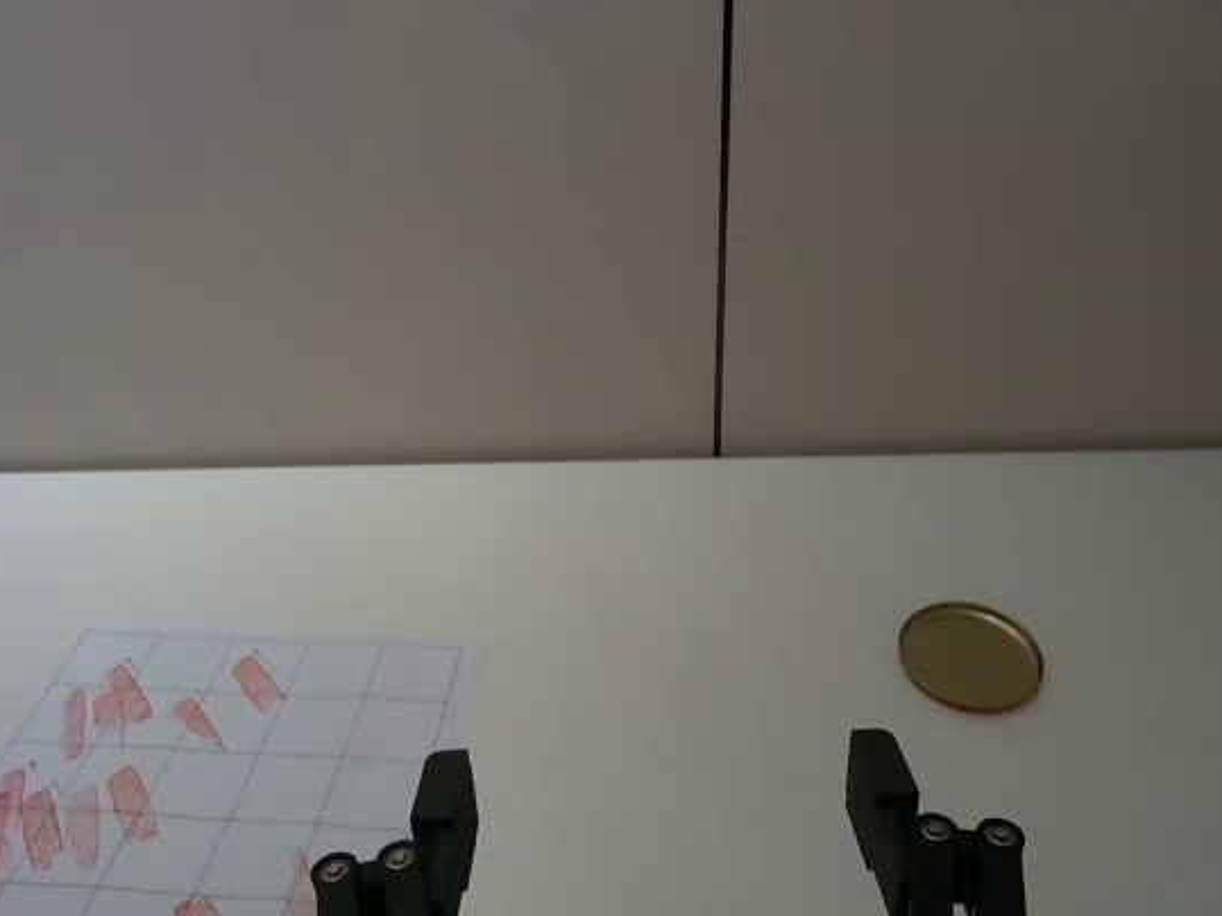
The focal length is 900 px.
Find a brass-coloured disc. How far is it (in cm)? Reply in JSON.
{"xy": [971, 654], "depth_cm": 39.9}
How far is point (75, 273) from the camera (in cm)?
44.8
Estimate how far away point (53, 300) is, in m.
0.458
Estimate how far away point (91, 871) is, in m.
0.349
